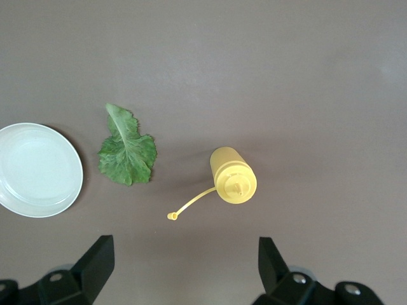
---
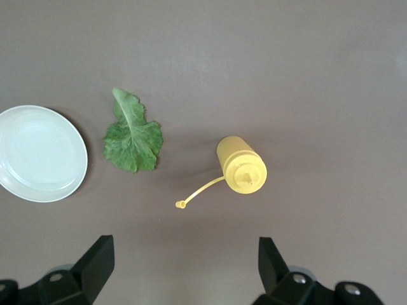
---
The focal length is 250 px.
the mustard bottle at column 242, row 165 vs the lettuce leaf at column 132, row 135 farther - the lettuce leaf
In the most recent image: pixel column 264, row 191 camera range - 547 mm
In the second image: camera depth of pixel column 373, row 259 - 599 mm
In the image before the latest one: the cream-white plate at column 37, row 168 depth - 514 mm
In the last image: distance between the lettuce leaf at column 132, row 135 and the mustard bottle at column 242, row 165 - 245 mm
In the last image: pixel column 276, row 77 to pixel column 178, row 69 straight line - 196 mm
